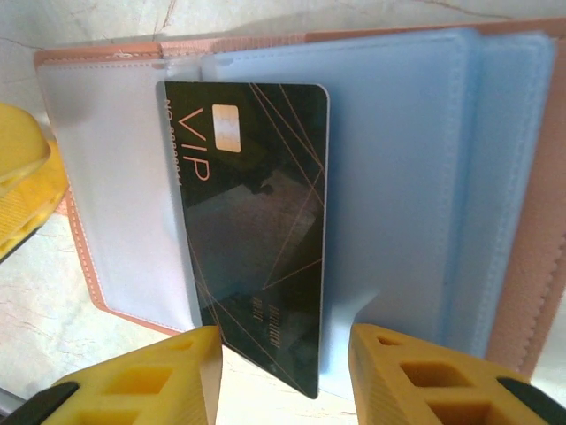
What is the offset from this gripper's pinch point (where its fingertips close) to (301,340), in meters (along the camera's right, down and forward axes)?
(0.005, 0.000, 0.003)

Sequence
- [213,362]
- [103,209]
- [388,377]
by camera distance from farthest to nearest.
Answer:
[103,209] → [213,362] → [388,377]

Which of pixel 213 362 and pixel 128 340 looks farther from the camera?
pixel 128 340

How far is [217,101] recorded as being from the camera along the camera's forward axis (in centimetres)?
8.2

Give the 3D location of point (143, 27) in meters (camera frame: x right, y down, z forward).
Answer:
(-0.038, -0.053, 0.098)

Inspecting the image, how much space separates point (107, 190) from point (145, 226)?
1.9 cm

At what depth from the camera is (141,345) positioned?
6.36 inches

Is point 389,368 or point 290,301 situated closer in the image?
point 389,368

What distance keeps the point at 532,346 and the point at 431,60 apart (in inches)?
2.87

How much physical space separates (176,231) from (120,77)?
49 mm

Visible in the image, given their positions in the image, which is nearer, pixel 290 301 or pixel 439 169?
pixel 439 169

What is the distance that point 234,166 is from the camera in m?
0.087

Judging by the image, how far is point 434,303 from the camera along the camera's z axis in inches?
3.09

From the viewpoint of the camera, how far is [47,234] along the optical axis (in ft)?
0.527

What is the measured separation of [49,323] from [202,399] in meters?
0.167

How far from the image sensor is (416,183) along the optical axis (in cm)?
7.0

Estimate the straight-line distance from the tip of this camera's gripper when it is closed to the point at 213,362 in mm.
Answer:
19

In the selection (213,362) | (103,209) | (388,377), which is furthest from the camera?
(103,209)

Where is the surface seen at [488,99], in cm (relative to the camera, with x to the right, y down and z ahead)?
(3.7, -2.0, 6.0)

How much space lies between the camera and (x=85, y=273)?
0.157 m

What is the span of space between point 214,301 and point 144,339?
6.8cm

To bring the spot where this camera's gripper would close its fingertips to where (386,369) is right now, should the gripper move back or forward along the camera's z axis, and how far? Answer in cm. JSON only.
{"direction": "back", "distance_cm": 2.6}

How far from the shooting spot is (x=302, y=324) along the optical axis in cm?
9.4

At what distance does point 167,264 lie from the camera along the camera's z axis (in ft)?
0.398

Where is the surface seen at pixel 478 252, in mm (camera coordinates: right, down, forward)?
(41, 8, 71)

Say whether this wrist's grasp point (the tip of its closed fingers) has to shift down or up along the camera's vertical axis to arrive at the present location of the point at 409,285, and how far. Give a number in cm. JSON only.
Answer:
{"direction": "up", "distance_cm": 1.9}
